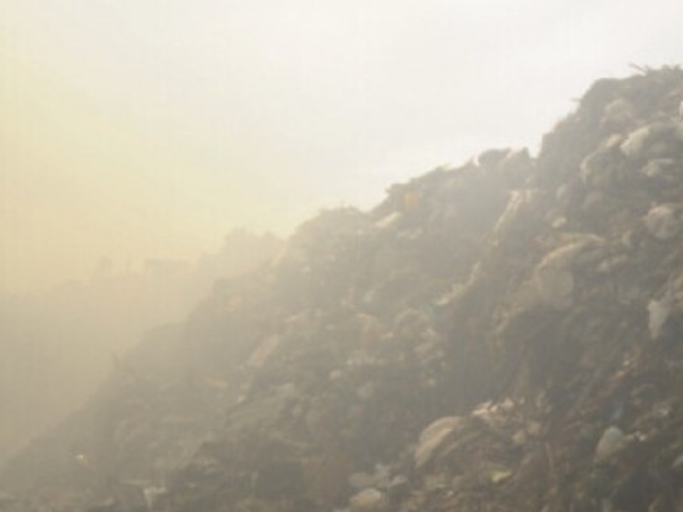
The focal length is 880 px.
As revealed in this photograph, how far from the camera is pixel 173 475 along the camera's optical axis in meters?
7.80

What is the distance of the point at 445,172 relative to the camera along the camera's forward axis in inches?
414

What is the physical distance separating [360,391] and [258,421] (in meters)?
1.11

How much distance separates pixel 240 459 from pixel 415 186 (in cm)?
429

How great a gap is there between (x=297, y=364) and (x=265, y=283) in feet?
8.74

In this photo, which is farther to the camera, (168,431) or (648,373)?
(168,431)

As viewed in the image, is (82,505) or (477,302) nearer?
(477,302)

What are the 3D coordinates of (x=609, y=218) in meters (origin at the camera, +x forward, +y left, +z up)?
(6.86, -2.18, 0.31)

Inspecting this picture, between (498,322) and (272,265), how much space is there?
5267mm

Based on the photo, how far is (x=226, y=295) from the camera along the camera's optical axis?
1183cm

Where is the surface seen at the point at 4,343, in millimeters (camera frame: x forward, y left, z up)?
(18099, 5981, -1602)

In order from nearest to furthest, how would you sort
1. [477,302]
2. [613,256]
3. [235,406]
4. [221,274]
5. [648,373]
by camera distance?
[648,373], [613,256], [477,302], [235,406], [221,274]

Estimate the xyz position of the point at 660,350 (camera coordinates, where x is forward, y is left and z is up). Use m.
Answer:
(5.42, -2.07, -0.62)

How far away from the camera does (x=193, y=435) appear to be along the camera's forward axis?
957 centimetres

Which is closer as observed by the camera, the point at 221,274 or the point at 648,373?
the point at 648,373

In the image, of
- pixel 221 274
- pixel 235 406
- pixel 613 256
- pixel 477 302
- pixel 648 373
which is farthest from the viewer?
pixel 221 274

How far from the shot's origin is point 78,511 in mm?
9289

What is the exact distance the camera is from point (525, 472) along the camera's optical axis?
537cm

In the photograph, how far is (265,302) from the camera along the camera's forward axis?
11.0 metres

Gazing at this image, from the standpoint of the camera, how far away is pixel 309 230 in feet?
38.5

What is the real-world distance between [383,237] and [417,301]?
1435 mm

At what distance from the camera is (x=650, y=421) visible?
195 inches

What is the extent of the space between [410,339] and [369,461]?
1358 millimetres
